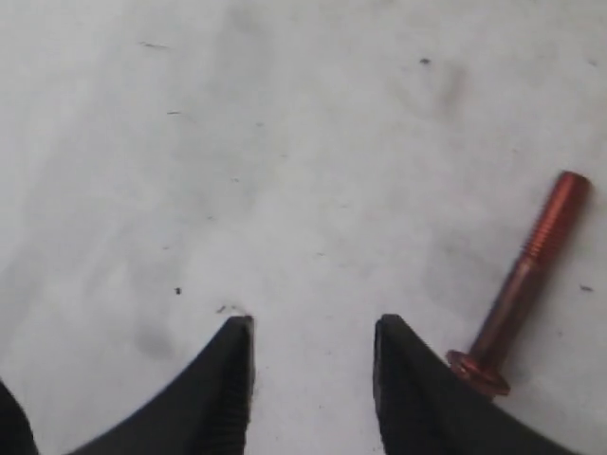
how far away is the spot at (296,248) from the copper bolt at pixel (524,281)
~8.0 cm.
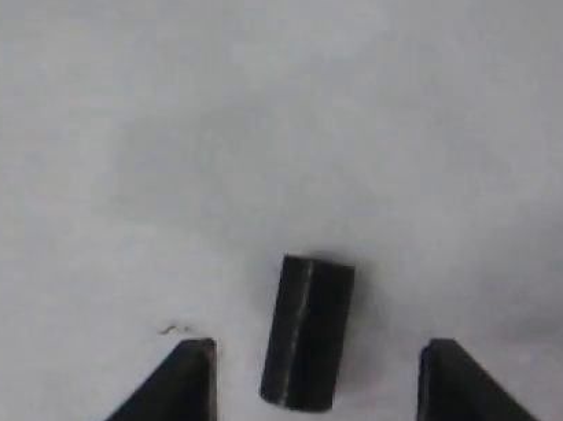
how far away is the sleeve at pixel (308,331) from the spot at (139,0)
~10.4 cm.
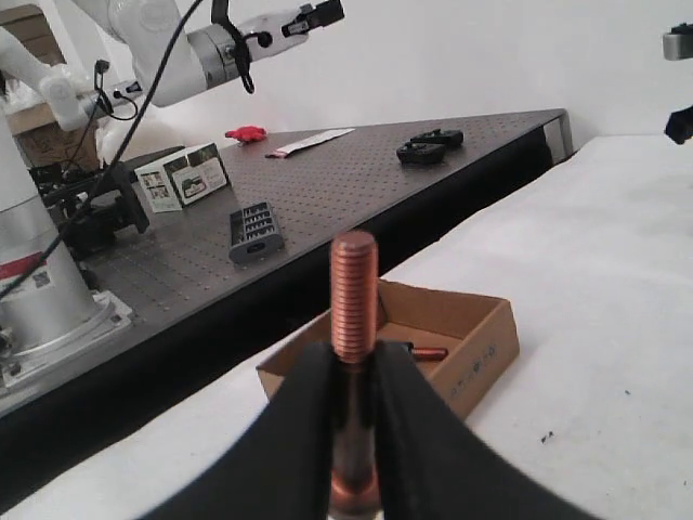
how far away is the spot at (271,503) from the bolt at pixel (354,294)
~4.5 cm.
